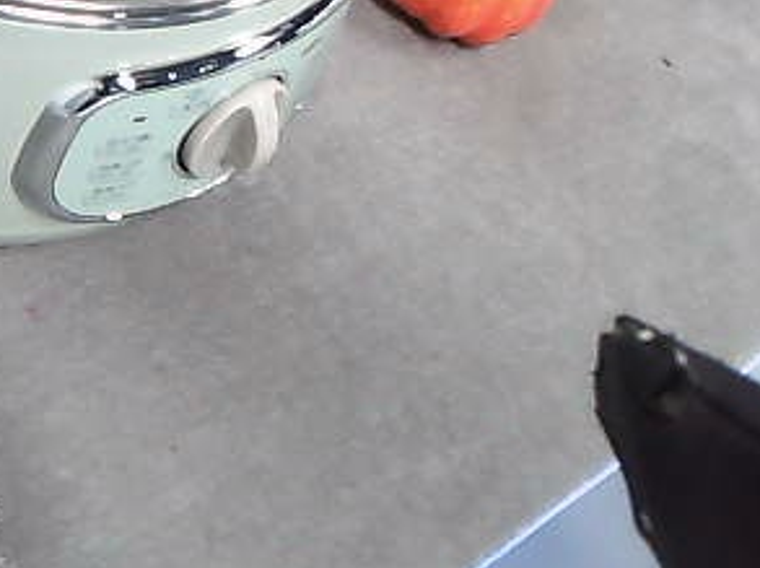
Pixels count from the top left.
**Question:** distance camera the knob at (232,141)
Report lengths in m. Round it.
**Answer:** 0.36

